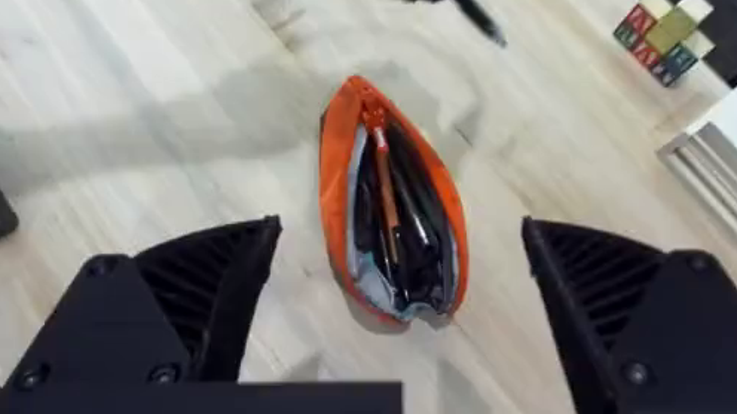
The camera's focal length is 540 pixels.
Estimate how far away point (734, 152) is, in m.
0.552
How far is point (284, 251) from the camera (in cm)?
49.4
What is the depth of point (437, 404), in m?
0.467
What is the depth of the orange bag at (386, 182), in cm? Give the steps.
True span ≈ 19.9 cm
Edge pixels: (372, 85), (408, 320)
Span in pixels = √((408 - 372)² + (320 - 85)²) = 238 px
Depth = focal length × true span / span in pixels = 540 × 19.9 / 238 = 45.2 cm
